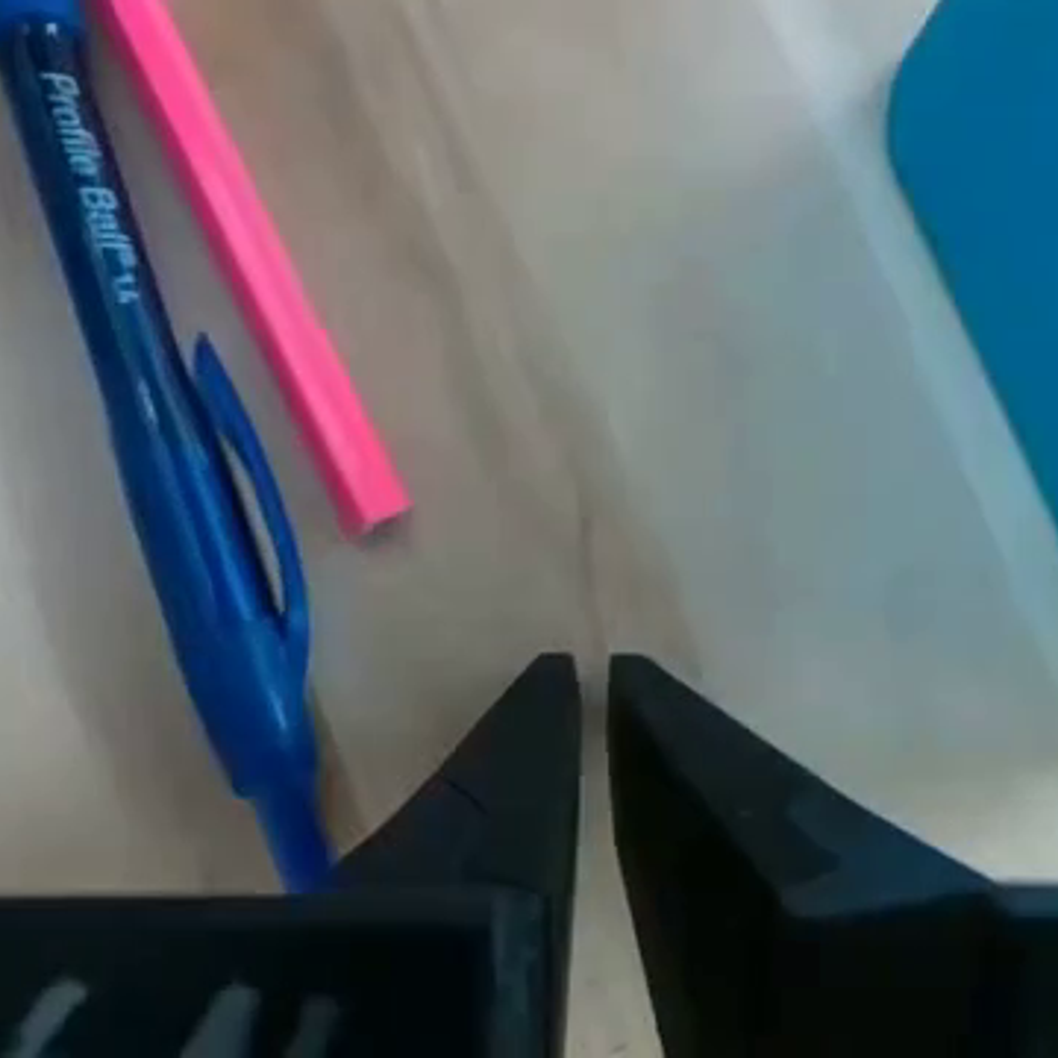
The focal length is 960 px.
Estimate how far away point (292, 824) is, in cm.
9.9
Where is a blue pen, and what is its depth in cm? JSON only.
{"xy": [174, 409], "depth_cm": 10.0}
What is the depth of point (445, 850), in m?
0.063
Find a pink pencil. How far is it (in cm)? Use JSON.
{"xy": [207, 160], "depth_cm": 10.8}
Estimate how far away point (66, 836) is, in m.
0.097
